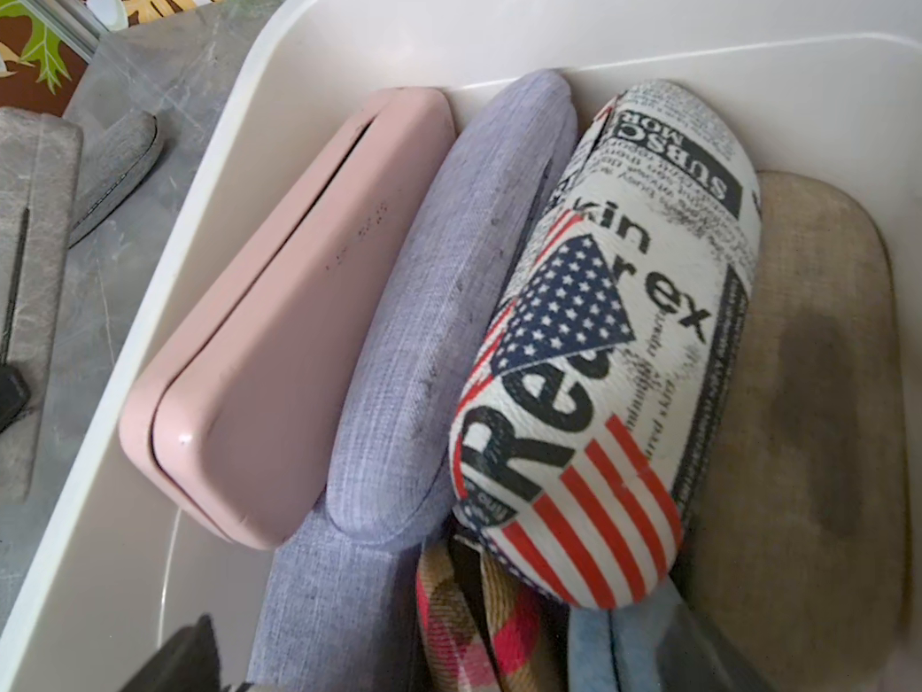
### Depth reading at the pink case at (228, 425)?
15.7 centimeters

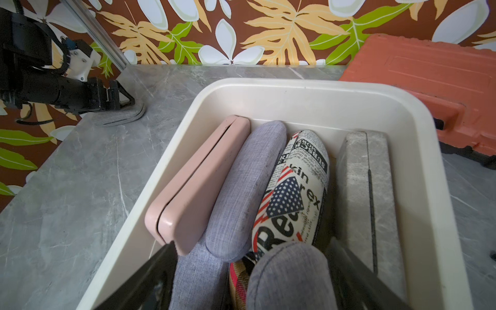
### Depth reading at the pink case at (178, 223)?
14.0 centimeters

